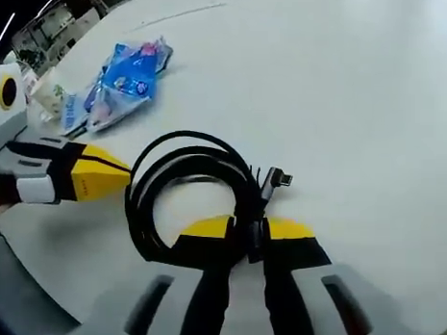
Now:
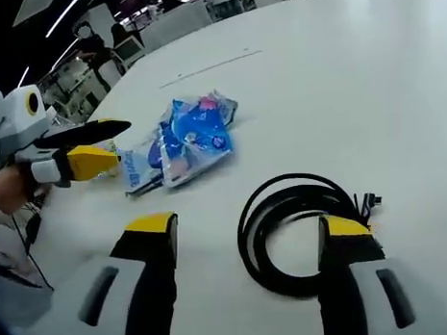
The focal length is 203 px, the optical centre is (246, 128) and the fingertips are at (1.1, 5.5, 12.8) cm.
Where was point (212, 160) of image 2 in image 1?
[130, 106]
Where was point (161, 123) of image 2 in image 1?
[103, 67]
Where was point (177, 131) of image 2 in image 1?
[109, 75]
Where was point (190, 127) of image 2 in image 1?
[124, 72]
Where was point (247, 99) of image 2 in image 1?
[190, 50]
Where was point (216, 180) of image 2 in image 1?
[132, 128]
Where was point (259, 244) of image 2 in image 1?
[146, 204]
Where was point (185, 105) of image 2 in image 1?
[127, 49]
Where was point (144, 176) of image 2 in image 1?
[77, 120]
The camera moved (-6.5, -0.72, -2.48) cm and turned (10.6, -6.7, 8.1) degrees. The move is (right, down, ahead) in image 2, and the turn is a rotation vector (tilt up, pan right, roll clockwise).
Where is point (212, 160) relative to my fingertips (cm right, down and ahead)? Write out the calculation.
Match in image 1: (130, 106)
Lens distortion: too large to triangulate
Estimated depth ≈ 24.1 cm
Right of the camera = (x - centre x) × depth / focal length = (212 - 246) × 24.1 / 203 = -4.0 cm
Down from the camera = (y - centre y) × depth / focal length = (160 - 128) × 24.1 / 203 = 3.8 cm
From the fingertips = (right, down, depth) - fingertips = (-4.0, 3.8, 24.1) - (1.1, 5.5, 12.8) = (-5.1, -1.7, 11.3) cm
Between the fingers? no
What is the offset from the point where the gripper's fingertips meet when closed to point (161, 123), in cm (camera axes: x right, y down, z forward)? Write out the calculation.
Match in image 1: (103, 67)
Lens distortion: too large to triangulate
Estimated depth ≈ 32.4 cm
Right of the camera ≈ -14.5 cm
Down from the camera ≈ -0.8 cm
From the fingertips = (right, down, depth) - fingertips = (-14.5, -0.8, 32.4) - (1.1, 5.5, 12.8) = (-15.6, -6.3, 19.6) cm
Between the fingers? no
